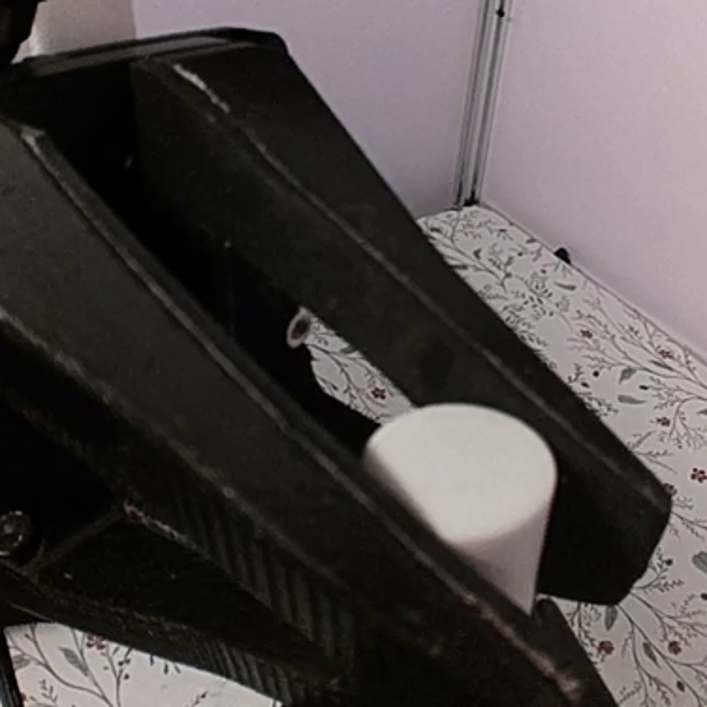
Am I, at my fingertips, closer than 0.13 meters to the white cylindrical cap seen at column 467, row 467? yes
